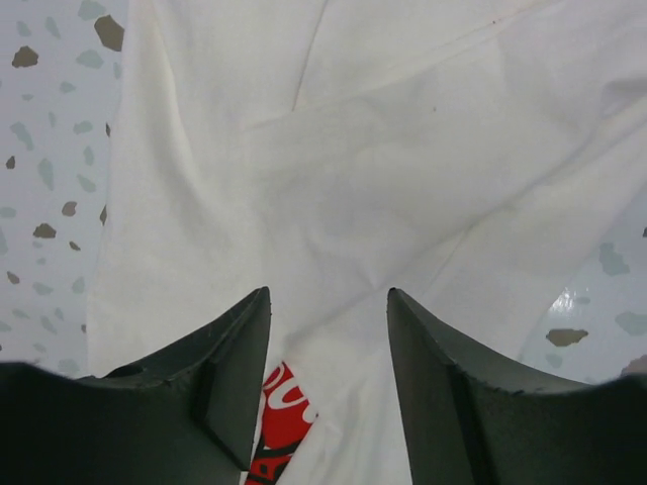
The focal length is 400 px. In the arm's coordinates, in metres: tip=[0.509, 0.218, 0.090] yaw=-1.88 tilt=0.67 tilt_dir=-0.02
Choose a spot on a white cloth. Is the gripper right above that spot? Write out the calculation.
White cloth: at (334, 152)
Where the gripper would land: (358, 250)
Offset right in the picture ≈ -0.014 m
Offset up in the picture ≈ 0.053 m
Picture right, in the arm's axes = (cos(yaw), sin(yaw)) = (cos(-1.88), sin(-1.88)) = (-0.304, -0.953)
Picture up, in the arm's axes = (-sin(yaw), cos(yaw)) = (0.953, -0.304)
Move = offset right · picture right + offset up · picture up = -0.014 · (-0.304, -0.953) + 0.053 · (0.953, -0.304) = (0.055, -0.003) m
Target = tip + move = (0.509, 0.218) + (0.055, -0.003) = (0.564, 0.215) m
Length of the move = √(0.055² + (-0.003)²) = 0.055 m
Lined up (within 0.02 m)? 0.055 ≥ 0.02, so no
